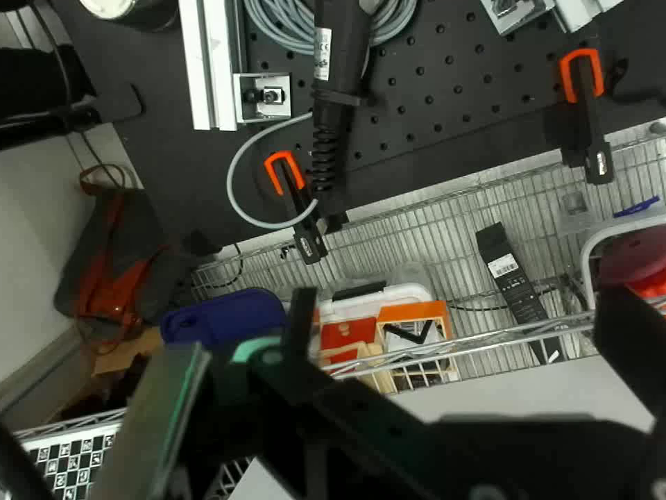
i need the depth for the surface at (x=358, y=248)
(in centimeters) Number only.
121.4
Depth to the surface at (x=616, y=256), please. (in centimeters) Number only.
98.2
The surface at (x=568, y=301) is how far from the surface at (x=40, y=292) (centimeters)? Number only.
123.2
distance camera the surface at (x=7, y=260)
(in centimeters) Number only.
120.3
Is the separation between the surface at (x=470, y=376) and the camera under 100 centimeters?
Yes.
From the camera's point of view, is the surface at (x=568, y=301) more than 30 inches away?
Yes.
